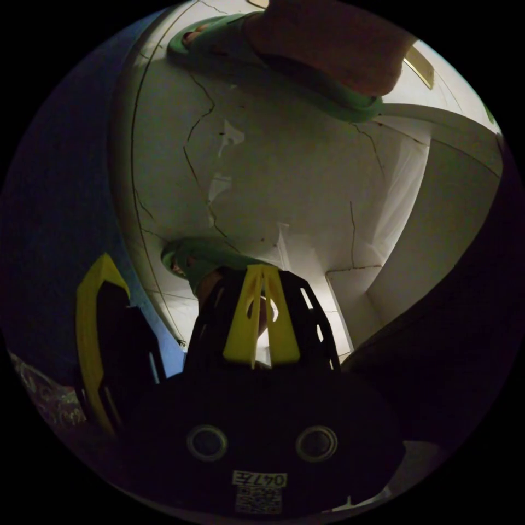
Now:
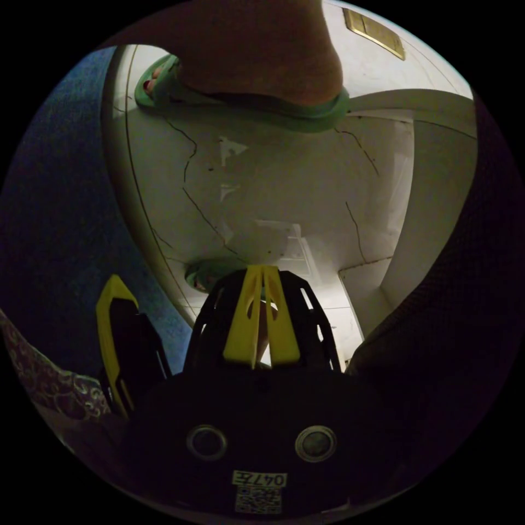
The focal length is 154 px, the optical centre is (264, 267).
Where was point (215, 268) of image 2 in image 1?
[198, 250]
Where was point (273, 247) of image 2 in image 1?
[266, 235]
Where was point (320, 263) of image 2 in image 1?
[310, 261]
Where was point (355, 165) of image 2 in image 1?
[366, 168]
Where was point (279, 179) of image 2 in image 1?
[291, 162]
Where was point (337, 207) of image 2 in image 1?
[340, 205]
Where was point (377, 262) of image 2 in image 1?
[364, 268]
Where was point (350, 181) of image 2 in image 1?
[358, 182]
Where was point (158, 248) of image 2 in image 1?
[137, 217]
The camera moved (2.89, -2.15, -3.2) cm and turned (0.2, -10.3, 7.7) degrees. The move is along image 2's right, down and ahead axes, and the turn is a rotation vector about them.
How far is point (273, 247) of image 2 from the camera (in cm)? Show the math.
In image 1: (266, 235)
Lens distortion: small
Corrected for the turn = (266, 235) rotated by (-0.2, 10.3, -7.7) degrees = (290, 233)
Disparity in x = 290 − 273 = 17 px
Pixels from centre = 290 − 264 = 26 px
Depth = (focal length × move right − pixels from centre × move ahead) / disparity = (154 × 2.89 − 26 × (-3.2)) / 17 = (445.06 − (-83.2)) / 17 = 528.26 / 17 = 31.1 cm
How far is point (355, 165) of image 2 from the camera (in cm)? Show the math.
In image 1: (366, 168)
Lens distortion: too large to triangulate
Depth by eye ≈ 19.1 cm
